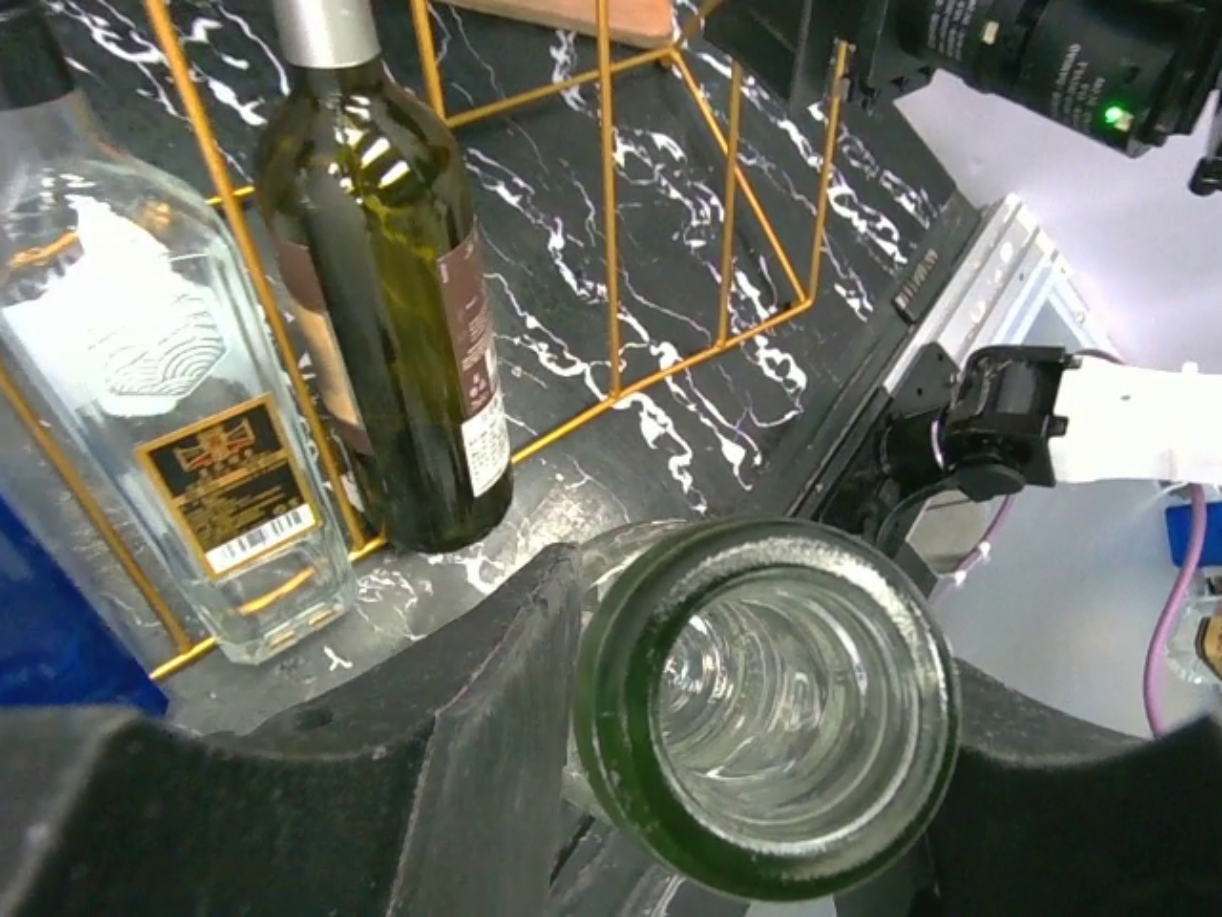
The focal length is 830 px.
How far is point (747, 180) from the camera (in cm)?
59.3
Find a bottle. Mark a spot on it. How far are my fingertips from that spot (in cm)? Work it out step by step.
Where the fingertips would meet: pixel (687, 565), depth ~ 14.9 cm
Bottle: pixel (363, 201), depth ~ 27.5 cm
Ahead = object depth - fingertip depth = 27.5 - 14.9 = 12.6 cm
Right of the fingertips ~ -11.0 cm
Down from the fingertips ~ -10.6 cm
Straight-line distance = sqrt(ahead**2 + right**2 + down**2) = sqrt(12.6**2 + (-11.0)**2 + (-10.6)**2) = 19.8 cm
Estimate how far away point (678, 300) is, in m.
0.547
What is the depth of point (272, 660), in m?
0.394
